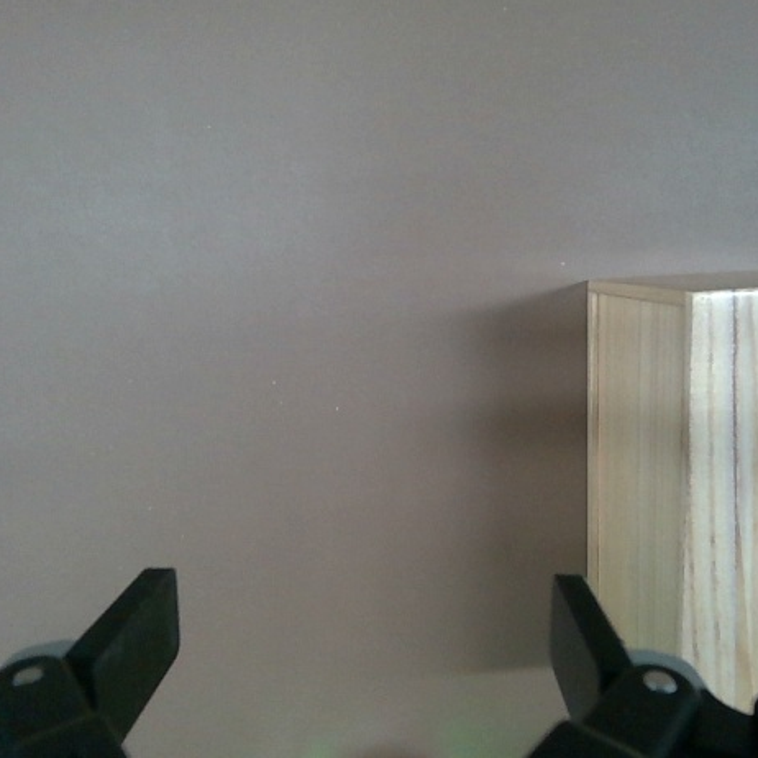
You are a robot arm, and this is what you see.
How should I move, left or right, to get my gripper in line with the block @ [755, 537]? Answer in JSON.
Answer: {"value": "right"}
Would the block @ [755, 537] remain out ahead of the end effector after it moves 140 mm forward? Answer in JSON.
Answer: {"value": true}
